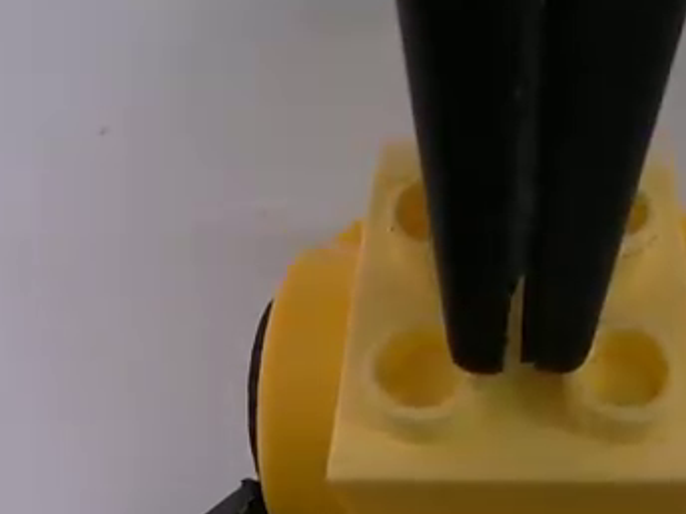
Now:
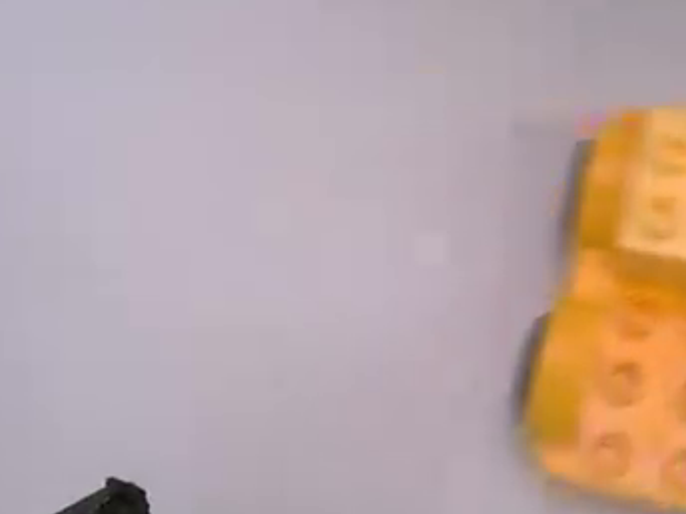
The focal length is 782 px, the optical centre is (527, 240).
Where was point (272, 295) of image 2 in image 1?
out of view
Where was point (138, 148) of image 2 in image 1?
out of view
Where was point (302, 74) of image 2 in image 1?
out of view
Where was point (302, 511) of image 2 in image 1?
out of view
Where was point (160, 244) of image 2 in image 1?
out of view
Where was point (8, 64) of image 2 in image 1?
out of view
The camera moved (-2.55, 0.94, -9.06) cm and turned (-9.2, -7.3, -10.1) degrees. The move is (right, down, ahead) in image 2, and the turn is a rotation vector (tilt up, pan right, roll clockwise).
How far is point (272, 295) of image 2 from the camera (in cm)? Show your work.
Same point in image 1: out of view, so can't triangulate
Estimated depth: about 20.2 cm
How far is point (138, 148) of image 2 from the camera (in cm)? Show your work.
Same point in image 1: out of view, so can't triangulate
Estimated depth: about 22.2 cm
